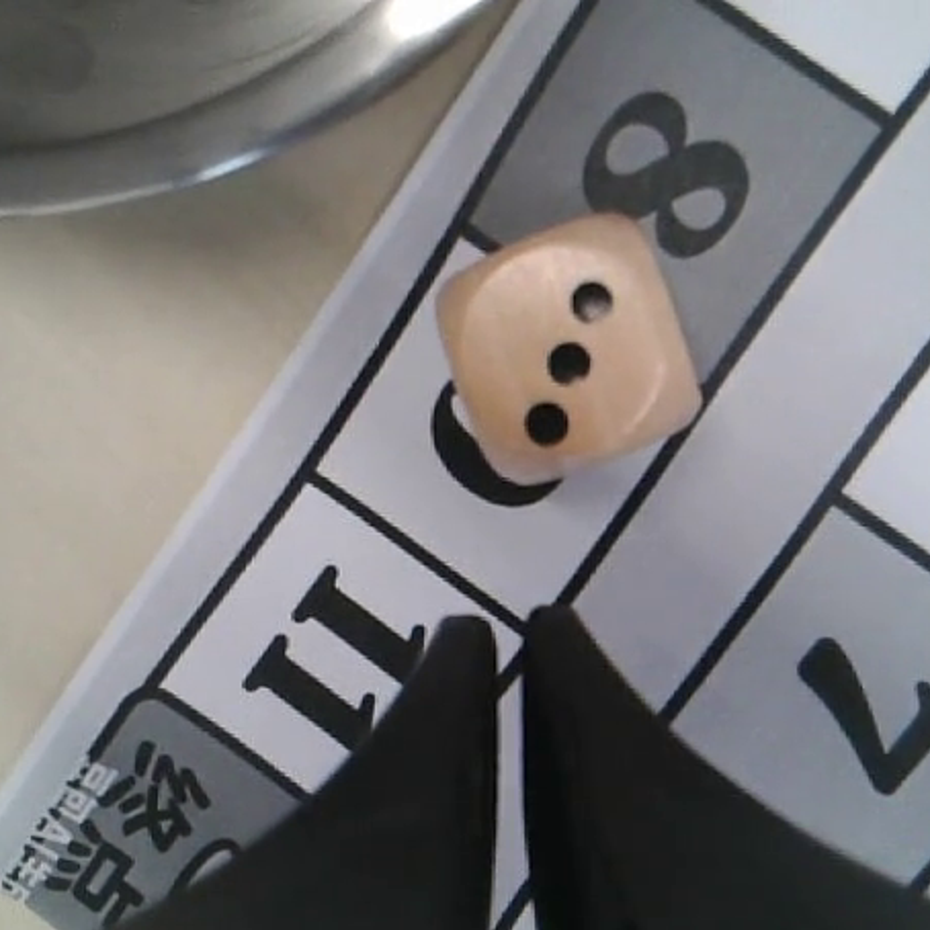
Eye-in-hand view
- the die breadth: 2.9 cm
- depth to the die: 12.6 cm
